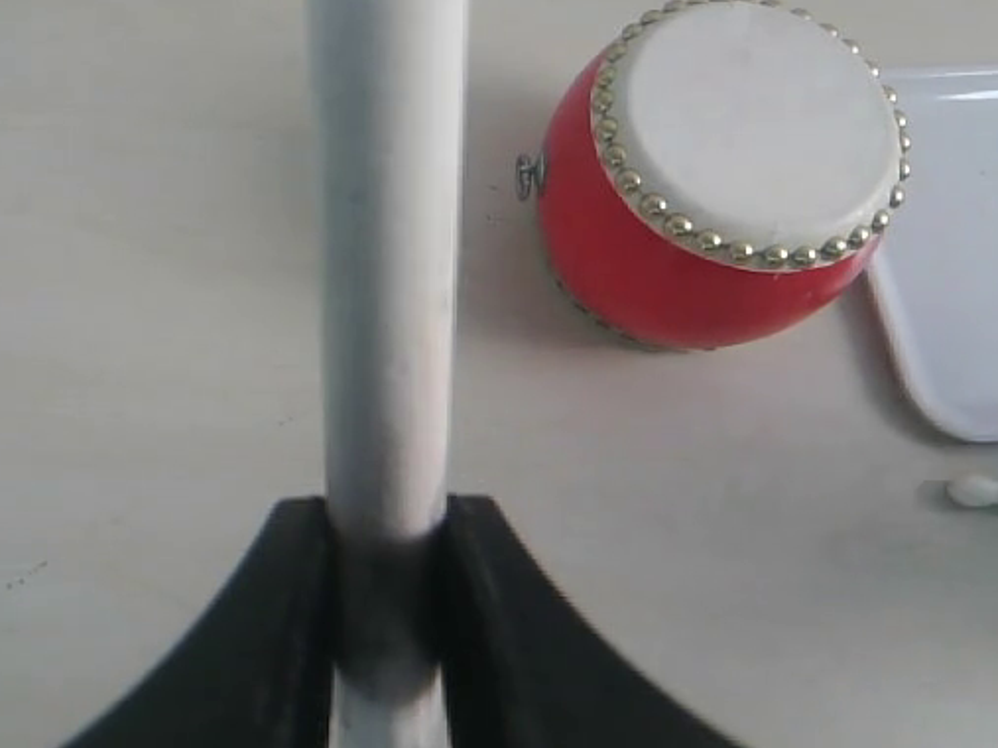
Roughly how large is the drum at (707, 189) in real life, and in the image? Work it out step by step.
True span ≈ 14.3 cm
Endpoints: (612, 325), (824, 25)
Apparent span = √((824 − 612)² + (325 − 25)²) = 367 px
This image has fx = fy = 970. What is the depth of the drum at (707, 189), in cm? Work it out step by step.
Distance = focal length × true span / apparent span = 970 × 14.3 / 367 = 37.8 cm
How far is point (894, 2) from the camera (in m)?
0.533
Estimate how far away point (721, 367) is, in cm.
44.0
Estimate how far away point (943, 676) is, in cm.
39.4
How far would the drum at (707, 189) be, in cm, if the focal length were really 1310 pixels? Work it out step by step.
Distance = focal length × true span / apparent span = 1310 × 14.3 / 367 = 51.0 cm
